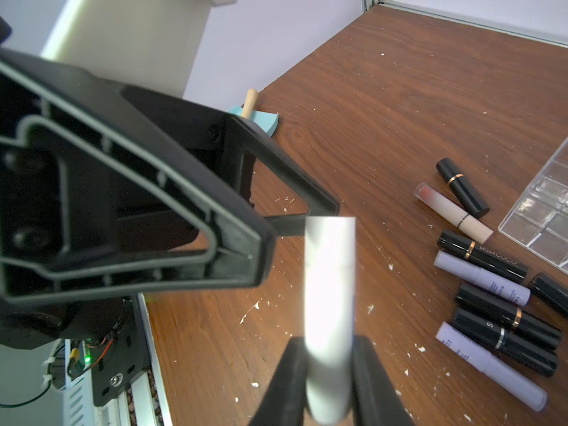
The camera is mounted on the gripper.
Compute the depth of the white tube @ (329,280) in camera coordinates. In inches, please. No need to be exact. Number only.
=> 3
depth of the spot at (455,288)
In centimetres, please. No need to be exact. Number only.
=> 23
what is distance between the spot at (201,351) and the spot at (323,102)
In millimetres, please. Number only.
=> 441
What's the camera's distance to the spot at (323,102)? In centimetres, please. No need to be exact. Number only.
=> 48
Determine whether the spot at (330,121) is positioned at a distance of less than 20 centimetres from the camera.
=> no
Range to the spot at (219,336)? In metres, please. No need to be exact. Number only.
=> 0.31
